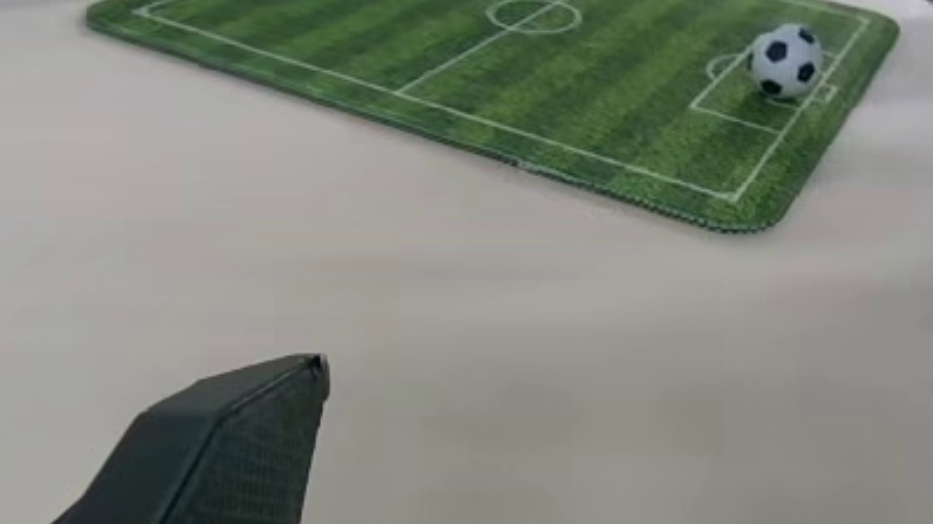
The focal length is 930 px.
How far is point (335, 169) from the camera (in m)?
0.23
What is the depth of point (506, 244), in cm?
21.2
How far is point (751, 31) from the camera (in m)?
0.33
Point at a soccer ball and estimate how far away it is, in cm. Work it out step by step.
Location: (789, 52)
Endpoints: (784, 26), (784, 97)
Size in pixels = 97 - 26 = 71 px
True size: about 2.1 cm
Depth = focal length * true size / size in pixels = 930 * 2.1 / 71 = 27.5 cm
